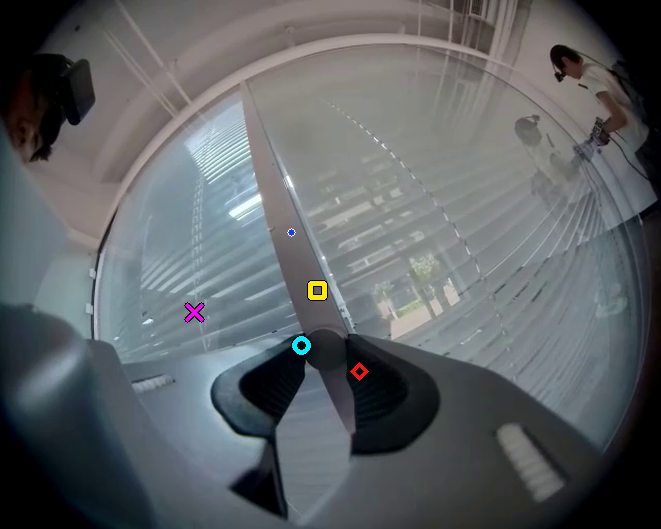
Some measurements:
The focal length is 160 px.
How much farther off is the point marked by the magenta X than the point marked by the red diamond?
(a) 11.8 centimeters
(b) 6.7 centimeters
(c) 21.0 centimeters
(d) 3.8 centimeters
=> a
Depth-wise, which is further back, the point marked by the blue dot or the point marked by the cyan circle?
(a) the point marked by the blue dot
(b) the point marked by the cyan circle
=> a
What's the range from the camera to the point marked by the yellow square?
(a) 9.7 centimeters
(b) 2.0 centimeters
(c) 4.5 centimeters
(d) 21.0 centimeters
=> a
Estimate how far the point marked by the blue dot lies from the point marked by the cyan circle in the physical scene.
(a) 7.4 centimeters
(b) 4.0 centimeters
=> a
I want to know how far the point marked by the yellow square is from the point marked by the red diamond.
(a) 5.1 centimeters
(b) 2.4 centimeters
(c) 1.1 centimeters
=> a
